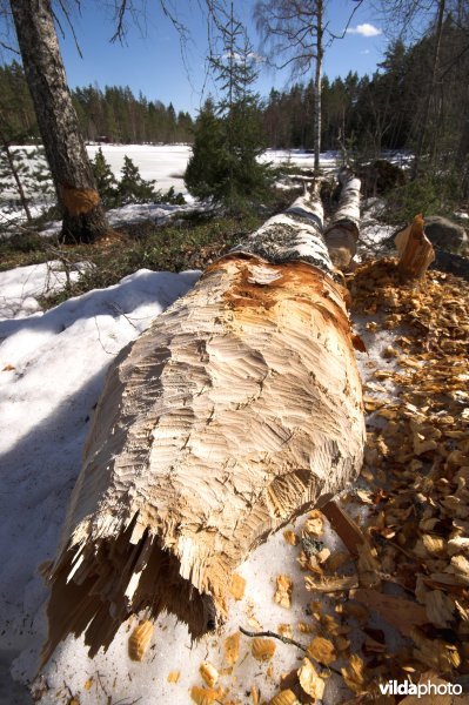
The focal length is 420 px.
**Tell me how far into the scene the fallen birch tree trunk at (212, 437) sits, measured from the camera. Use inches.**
I'd estimate 22.3 inches.

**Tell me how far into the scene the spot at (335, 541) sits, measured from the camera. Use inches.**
I'd estimate 30.9 inches.

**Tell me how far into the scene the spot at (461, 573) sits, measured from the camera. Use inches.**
I'd estimate 26.5 inches.

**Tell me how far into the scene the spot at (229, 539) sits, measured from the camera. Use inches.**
I'd estimate 21.5 inches.

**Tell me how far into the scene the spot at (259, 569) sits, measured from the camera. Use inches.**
I'd estimate 29.5 inches.

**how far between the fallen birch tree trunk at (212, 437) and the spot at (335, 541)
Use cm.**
Approximately 39.4 centimeters.

